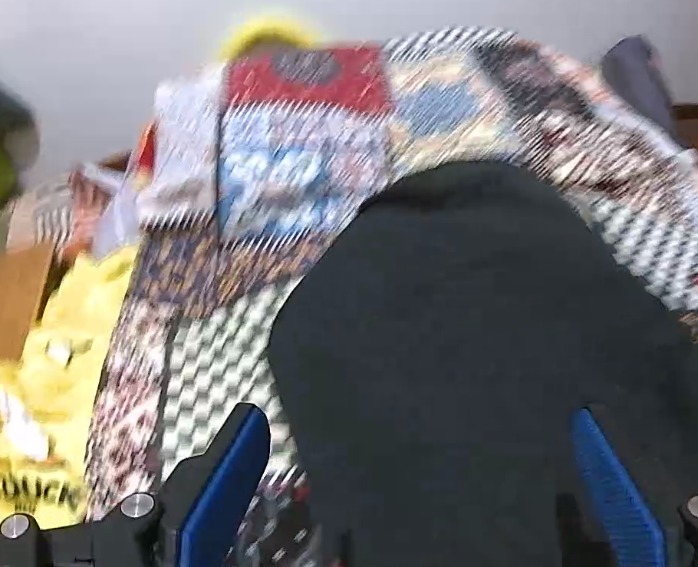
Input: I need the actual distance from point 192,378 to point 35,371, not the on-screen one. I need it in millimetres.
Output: 189
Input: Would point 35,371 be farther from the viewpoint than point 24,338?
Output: No
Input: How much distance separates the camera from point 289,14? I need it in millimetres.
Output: 1224
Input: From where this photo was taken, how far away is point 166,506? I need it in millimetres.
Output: 73
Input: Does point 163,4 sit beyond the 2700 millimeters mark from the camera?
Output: No
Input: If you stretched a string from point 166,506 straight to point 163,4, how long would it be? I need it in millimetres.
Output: 1461
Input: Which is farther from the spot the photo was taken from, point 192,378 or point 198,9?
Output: point 198,9
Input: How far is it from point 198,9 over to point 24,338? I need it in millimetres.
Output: 1076
